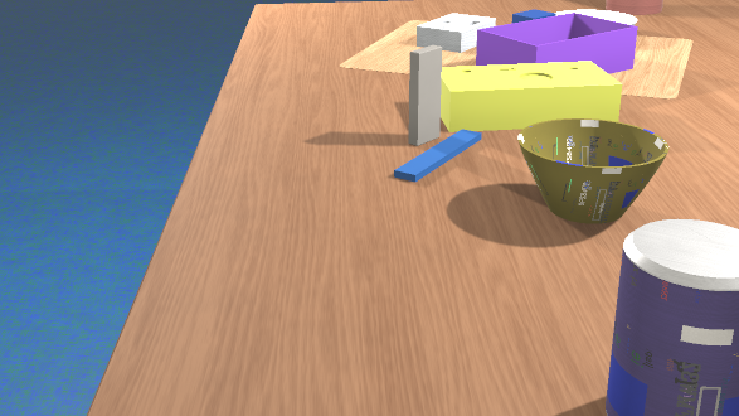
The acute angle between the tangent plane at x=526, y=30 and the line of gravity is 0 deg.
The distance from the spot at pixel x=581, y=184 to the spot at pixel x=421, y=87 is 0.24 m.
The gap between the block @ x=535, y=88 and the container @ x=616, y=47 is 0.04 m.
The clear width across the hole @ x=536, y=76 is 0.04 m.
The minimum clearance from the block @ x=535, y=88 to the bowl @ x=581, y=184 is 0.15 m.
